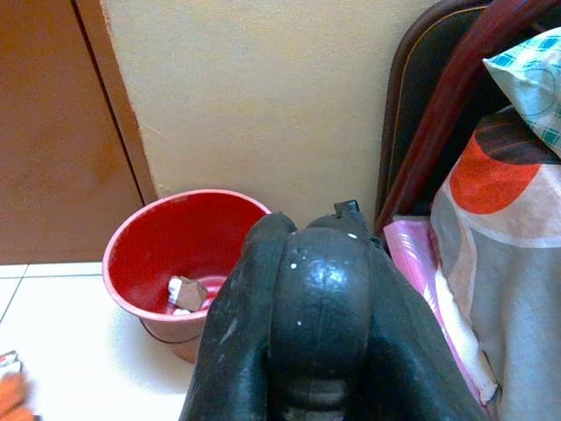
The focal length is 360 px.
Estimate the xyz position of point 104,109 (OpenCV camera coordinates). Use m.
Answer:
(-0.294, -0.160, 0.597)

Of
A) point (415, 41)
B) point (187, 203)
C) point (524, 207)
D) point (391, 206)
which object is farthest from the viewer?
point (187, 203)

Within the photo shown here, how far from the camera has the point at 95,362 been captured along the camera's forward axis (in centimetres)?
75.5

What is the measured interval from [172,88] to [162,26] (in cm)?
9.4

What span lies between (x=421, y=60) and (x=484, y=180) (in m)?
0.190

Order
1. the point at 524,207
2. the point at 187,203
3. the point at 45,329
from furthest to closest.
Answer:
the point at 45,329, the point at 187,203, the point at 524,207

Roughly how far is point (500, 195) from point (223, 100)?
419mm

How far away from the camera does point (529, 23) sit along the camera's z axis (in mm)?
383

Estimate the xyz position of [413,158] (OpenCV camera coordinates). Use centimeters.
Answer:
(20.3, -7.2, 54.8)

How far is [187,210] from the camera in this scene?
72.1cm

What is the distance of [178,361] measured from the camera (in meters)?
0.758

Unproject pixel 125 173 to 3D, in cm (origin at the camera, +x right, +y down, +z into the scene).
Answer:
(-30.4, -6.3, 70.1)

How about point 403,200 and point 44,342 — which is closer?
point 403,200

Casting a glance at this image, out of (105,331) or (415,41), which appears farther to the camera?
(105,331)

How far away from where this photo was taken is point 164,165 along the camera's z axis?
68.8cm

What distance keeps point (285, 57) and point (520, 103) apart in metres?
0.315

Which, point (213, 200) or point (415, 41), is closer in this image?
point (415, 41)

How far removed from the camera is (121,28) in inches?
19.75

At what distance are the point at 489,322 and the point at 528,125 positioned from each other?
22.4cm

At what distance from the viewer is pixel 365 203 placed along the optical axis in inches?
30.83

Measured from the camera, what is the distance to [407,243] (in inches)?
22.42

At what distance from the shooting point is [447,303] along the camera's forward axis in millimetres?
485

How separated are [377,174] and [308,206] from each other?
162mm
